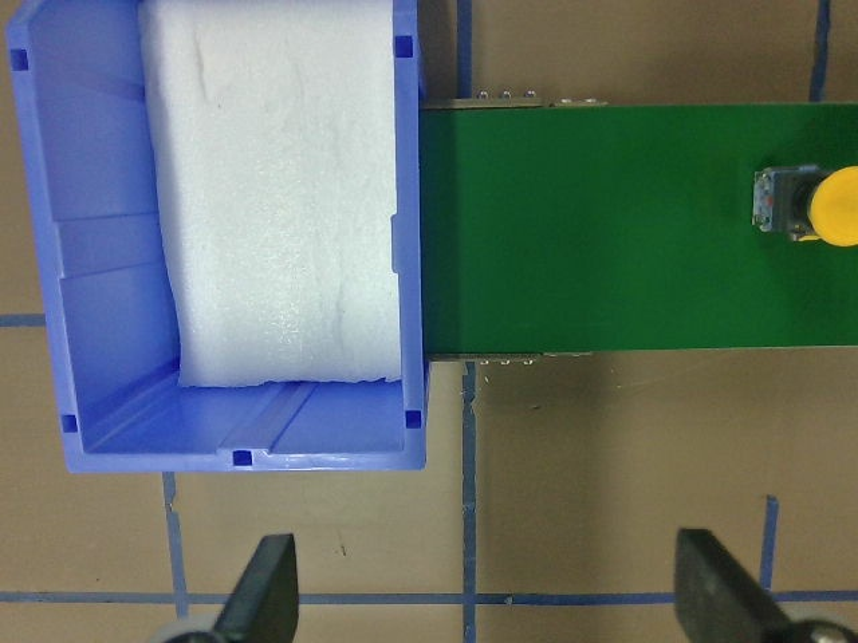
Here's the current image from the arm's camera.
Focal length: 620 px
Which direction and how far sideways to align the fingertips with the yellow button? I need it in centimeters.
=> Right by 18.1 cm.
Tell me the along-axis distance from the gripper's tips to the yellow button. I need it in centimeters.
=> 16.4 cm.
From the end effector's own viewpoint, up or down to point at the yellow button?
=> Up.
